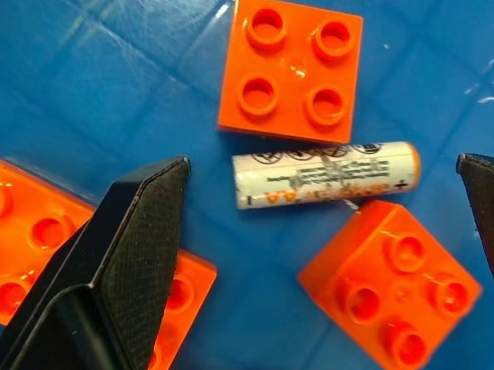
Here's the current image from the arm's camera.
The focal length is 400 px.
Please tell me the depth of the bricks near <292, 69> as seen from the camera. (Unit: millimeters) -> 97 millimeters.
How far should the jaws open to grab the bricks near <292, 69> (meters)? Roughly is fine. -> About 0.03 meters across.
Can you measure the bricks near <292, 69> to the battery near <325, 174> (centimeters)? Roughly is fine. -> ~3 centimeters
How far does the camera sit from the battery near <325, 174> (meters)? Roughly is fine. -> The depth is 0.10 meters.
